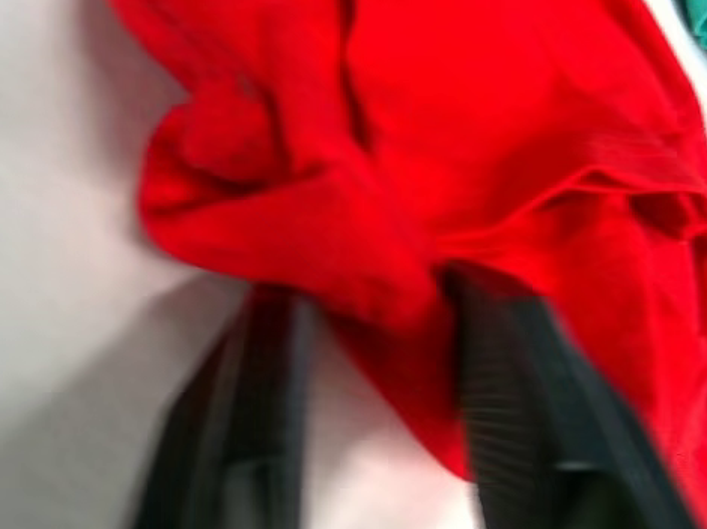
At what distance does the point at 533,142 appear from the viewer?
0.139 metres

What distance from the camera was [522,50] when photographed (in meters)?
0.157

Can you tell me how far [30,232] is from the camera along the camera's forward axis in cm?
7.7

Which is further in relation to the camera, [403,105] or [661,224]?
[661,224]

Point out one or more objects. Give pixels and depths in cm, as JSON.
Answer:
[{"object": "t-shirt", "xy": [309, 235], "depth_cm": 7.9}]

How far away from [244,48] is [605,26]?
16.0cm

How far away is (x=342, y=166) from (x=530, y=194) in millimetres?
56

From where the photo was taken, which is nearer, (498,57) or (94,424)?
(94,424)

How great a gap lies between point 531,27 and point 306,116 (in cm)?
11.3

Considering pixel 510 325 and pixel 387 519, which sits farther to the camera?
pixel 387 519

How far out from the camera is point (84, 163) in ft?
0.273

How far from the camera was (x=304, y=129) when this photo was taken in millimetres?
84

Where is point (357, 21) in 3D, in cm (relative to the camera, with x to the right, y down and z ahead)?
(0.1, -4.7, 11.5)

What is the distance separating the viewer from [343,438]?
0.097 meters

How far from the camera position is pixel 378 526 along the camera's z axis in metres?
0.098

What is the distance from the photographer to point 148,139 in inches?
3.51

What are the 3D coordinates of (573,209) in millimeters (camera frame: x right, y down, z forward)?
(50, -13, 135)

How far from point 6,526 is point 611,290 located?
0.381ft
